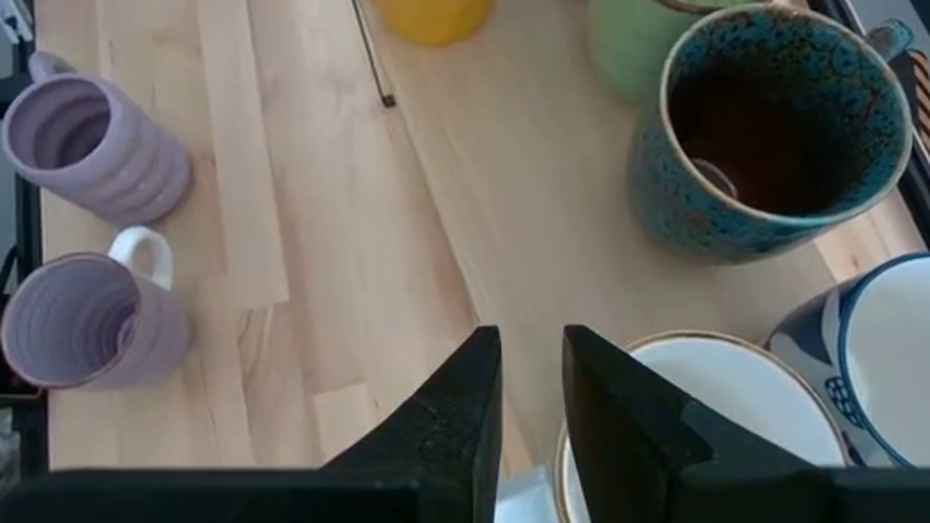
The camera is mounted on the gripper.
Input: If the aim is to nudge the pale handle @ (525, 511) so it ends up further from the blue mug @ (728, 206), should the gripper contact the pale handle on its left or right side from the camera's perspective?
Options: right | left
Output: right
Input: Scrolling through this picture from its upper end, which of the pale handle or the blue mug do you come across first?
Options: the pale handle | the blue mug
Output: the blue mug
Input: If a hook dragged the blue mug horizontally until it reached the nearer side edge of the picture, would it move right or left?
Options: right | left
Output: right
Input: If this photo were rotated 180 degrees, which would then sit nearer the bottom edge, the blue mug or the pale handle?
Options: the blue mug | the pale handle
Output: the blue mug
